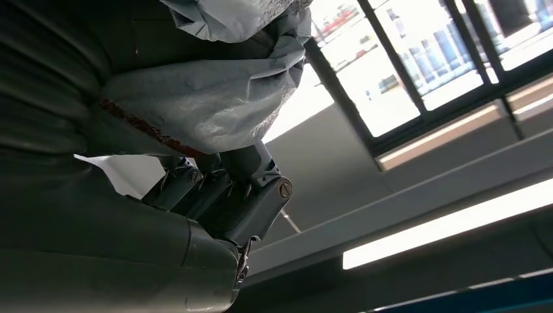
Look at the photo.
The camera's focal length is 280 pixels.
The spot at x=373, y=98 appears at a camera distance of 259cm.
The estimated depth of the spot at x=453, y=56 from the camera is 234cm.
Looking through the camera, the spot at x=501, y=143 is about 234cm away.
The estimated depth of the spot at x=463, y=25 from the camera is 225cm.
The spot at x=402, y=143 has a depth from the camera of 260cm.
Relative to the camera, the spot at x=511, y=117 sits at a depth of 230cm.
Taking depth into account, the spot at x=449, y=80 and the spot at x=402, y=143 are 66cm apart.
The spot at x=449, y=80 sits 240cm from the camera.
